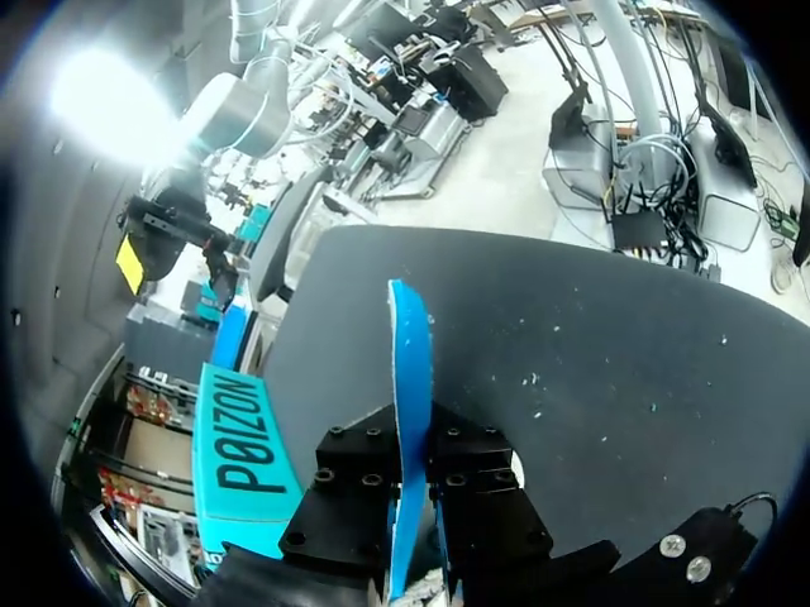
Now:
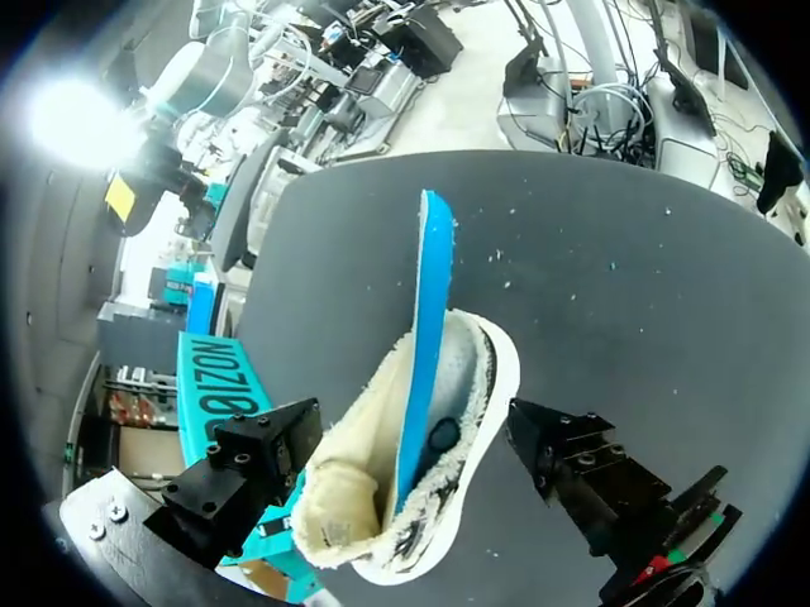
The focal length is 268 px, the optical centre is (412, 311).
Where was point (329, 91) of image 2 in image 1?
[377, 128]
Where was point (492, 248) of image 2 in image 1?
[528, 372]
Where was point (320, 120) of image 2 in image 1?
[367, 157]
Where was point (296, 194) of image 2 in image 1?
[328, 247]
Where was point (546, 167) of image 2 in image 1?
[599, 274]
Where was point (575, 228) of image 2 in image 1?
[620, 358]
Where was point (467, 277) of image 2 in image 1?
[495, 396]
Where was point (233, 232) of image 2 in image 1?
[271, 262]
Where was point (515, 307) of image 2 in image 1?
[540, 440]
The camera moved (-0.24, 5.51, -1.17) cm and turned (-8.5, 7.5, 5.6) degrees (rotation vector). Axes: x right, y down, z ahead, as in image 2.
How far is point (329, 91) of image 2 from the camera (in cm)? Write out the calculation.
Match in image 1: (377, 128)
Lens distortion: too large to triangulate
Depth by eye ≈ 156.9 cm
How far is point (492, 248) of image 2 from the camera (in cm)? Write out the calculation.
Match in image 1: (528, 372)
Lens distortion: too large to triangulate
Depth by eye ≈ 19.4 cm
